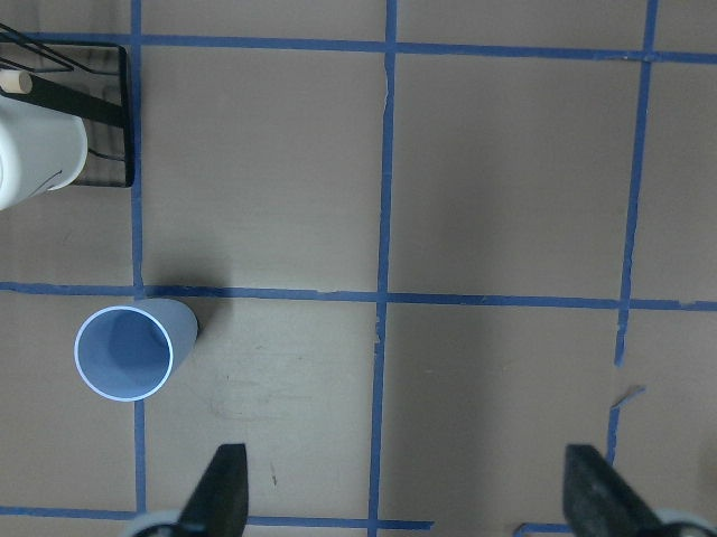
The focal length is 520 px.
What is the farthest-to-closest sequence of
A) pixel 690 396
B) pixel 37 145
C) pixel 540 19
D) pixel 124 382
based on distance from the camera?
pixel 690 396, pixel 540 19, pixel 124 382, pixel 37 145

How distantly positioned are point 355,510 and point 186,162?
39.1 centimetres

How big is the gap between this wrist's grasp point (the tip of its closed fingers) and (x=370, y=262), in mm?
357

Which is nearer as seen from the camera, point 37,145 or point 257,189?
point 37,145

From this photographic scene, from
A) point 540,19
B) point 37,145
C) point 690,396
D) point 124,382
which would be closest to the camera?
point 37,145

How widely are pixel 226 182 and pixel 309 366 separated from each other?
19.9cm

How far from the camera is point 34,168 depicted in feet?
1.205

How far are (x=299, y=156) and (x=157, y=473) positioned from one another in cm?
35.6

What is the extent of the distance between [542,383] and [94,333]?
420 millimetres

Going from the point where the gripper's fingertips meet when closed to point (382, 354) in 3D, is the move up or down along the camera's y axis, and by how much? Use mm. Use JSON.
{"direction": "down", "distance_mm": 26}

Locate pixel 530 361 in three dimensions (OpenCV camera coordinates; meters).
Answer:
(0.169, 0.092, 0.521)

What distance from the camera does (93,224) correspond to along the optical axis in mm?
508

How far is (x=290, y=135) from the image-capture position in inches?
19.62

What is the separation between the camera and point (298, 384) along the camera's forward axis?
0.524 m

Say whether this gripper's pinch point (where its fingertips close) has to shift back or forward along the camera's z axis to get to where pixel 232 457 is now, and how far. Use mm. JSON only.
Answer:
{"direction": "back", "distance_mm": 25}

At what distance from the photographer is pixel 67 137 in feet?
1.326

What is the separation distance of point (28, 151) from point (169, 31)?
0.655 feet

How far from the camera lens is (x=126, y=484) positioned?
0.536m

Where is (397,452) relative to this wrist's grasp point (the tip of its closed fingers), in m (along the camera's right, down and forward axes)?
(0.024, 0.129, 0.371)

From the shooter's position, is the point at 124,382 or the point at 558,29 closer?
the point at 124,382

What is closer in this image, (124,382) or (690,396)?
(124,382)

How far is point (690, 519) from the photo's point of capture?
1.765 ft

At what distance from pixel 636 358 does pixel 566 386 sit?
75mm

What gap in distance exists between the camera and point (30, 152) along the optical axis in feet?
1.183

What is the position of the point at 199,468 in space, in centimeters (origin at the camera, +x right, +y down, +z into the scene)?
(-16.6, 20.4, 53.4)

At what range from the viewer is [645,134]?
49.8 cm

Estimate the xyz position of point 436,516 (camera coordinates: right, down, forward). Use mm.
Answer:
(78, 255, 539)
